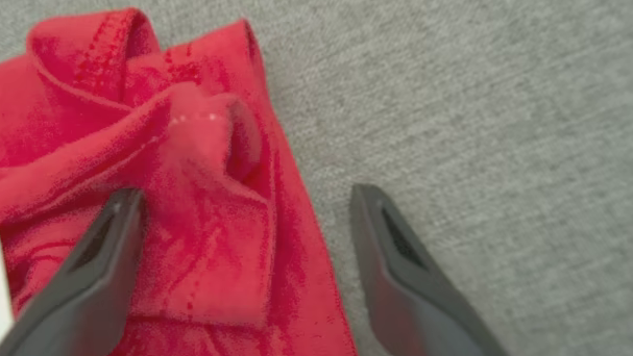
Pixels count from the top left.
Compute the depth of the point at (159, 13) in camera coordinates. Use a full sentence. The point at (159, 13) lies at roughly 12.6 centimetres from the camera.
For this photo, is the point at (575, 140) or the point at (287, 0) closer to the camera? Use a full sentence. For the point at (575, 140) versus the point at (287, 0), closer to the camera is the point at (575, 140).
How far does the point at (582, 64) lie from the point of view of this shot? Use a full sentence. The picture puts the point at (582, 64) at a depth of 10.4 centimetres.
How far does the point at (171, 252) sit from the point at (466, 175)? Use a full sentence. The point at (466, 175) and the point at (171, 252) sit about 5.6 centimetres from each other.
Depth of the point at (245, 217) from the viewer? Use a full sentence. In camera coordinates, the point at (245, 217) has a depth of 9.5 centimetres.
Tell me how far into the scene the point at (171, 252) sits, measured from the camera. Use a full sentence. The camera is separated from the point at (171, 252) by 9.6 centimetres.
